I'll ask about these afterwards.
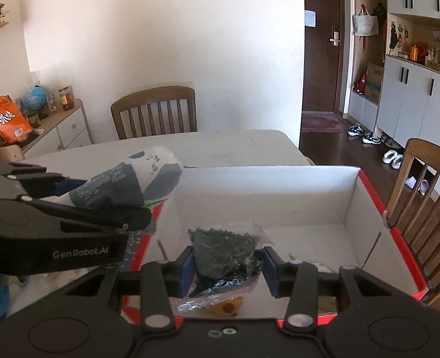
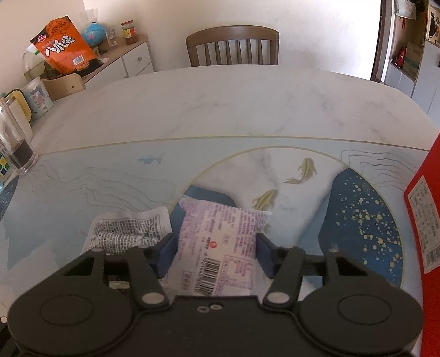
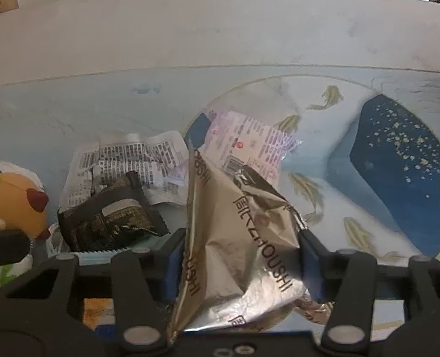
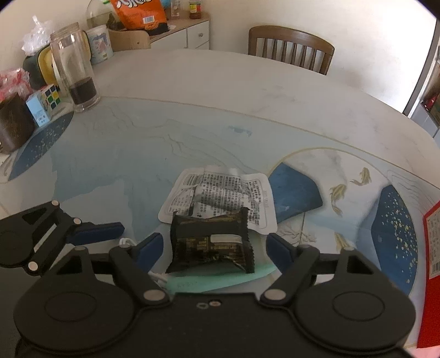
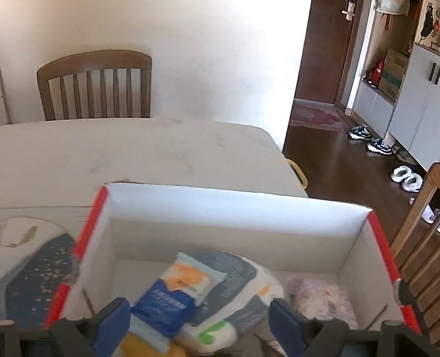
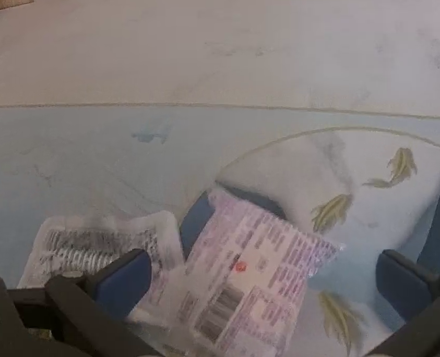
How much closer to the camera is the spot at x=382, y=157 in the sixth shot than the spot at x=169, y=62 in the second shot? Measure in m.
0.784
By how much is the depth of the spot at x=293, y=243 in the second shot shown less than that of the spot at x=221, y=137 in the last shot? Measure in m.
0.121
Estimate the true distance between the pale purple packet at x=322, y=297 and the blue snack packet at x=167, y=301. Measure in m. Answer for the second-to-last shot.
0.142
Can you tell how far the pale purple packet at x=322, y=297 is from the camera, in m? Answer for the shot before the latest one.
0.268
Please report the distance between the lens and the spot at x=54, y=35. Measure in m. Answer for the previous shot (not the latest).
1.053
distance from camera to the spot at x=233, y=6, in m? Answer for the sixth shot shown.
0.461
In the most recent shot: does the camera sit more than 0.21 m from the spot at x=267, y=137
Yes
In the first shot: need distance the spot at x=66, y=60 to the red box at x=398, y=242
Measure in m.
1.579
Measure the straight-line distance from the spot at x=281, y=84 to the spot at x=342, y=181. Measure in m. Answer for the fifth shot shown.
0.967
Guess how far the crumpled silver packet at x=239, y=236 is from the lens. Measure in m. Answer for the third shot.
0.124
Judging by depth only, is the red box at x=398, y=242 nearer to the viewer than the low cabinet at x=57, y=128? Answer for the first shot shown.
Yes
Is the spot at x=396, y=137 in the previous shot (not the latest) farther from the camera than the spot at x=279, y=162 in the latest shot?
Yes
